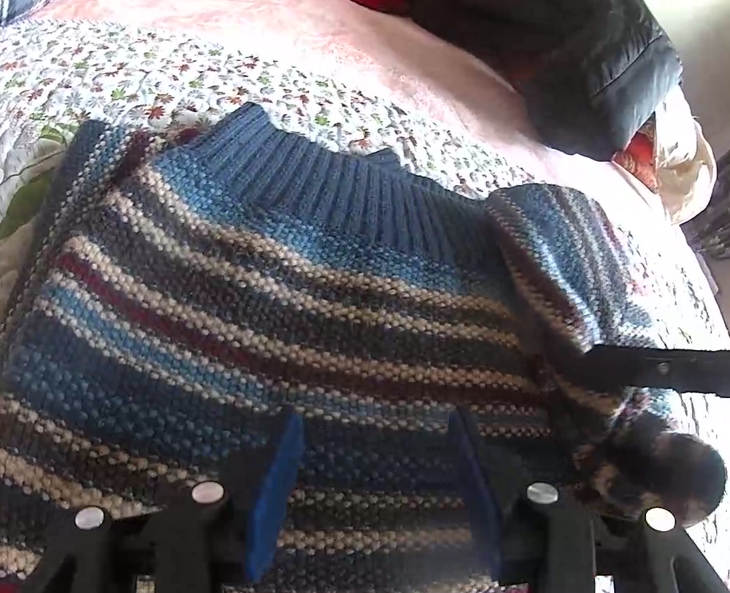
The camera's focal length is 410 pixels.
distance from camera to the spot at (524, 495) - 7.3 cm
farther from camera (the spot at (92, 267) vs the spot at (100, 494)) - The spot at (92, 267)
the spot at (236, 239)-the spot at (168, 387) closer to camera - The spot at (168, 387)
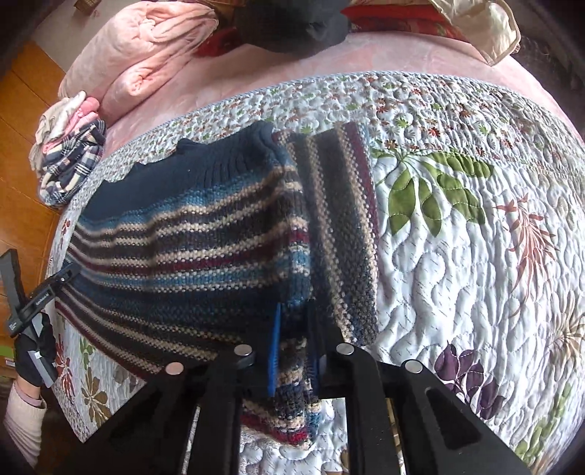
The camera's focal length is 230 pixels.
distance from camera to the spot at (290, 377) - 10.5 cm
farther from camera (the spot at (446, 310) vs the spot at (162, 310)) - The spot at (162, 310)
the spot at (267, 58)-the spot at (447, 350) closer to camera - The spot at (447, 350)
